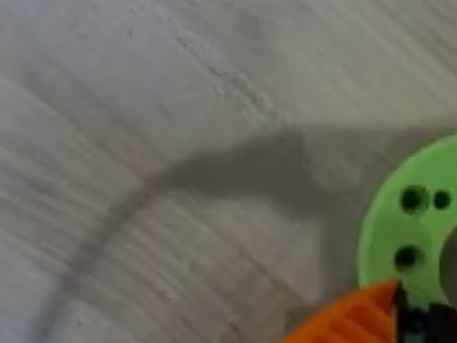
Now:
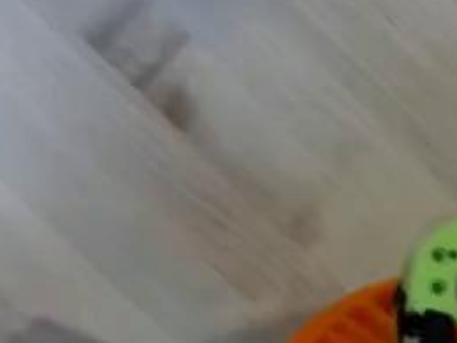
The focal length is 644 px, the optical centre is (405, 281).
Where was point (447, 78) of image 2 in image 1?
out of view
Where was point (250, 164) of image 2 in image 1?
[75, 65]
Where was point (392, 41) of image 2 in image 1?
out of view
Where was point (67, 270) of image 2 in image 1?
out of view
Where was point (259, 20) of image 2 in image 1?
out of view
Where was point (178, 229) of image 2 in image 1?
out of view
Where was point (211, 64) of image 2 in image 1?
out of view
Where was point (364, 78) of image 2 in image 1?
out of view
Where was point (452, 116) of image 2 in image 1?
out of view
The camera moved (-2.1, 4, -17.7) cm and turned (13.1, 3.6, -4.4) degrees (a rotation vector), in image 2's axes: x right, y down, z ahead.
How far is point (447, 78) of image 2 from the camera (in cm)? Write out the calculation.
In image 1: out of view, so can't triangulate
Estimated depth ≈ 40.7 cm
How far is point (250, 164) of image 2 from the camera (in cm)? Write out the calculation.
In image 1: (75, 65)
Lens distortion: small
Without the rotation = (75, 65) rotated by (-13.1, -3.6, 4.4) degrees = (53, 190)
Parallax in x = 53 − 250 = -197 px
Pixels from centre = 53 − 405 = -352 px
Depth = (focal length × move right − pixels from centre × move ahead) / parallax = (644 × (-2.1) − (-352) × (-17.7)) / (-197) = (-1352.4 − 6230.4) / (-197) = -7582.8 / (-197) = 38.5 cm
